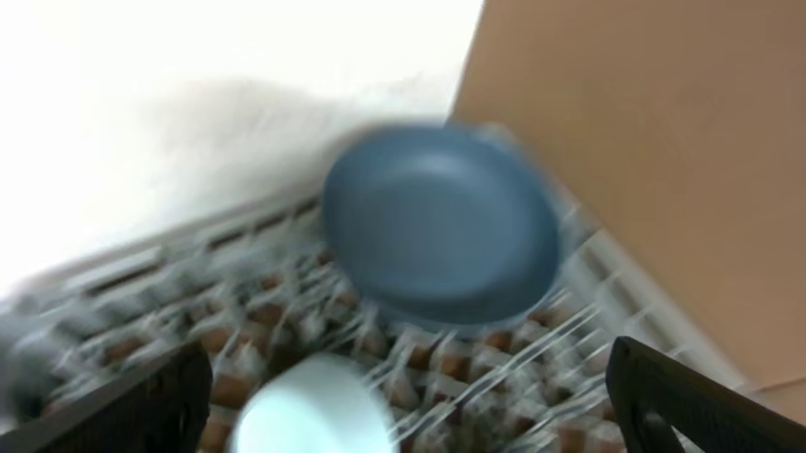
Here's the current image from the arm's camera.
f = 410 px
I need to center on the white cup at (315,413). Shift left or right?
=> left
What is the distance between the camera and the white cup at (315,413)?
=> around 26 centimeters
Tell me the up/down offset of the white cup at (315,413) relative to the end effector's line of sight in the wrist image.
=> 14 centimeters down
